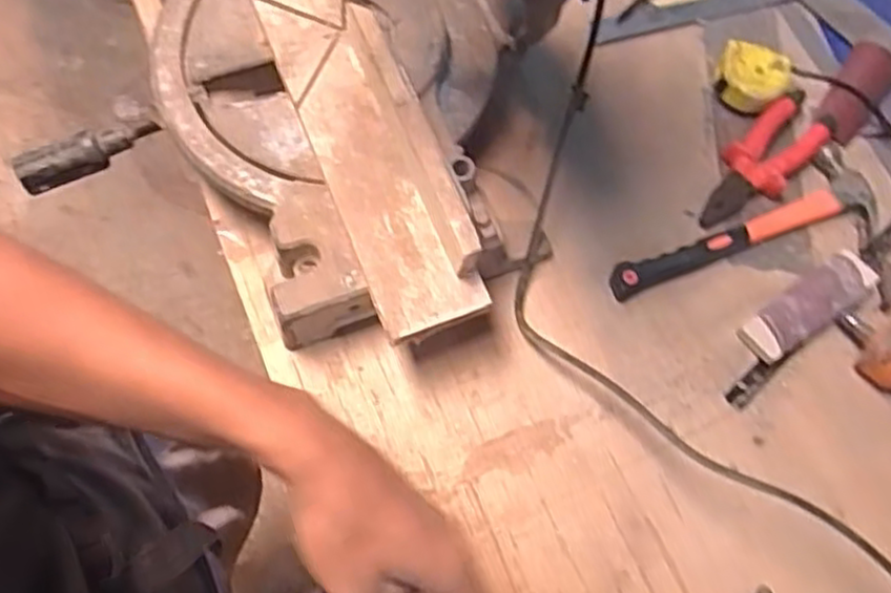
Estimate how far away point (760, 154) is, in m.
0.71
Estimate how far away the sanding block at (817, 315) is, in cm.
67.8
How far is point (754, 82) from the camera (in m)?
0.74
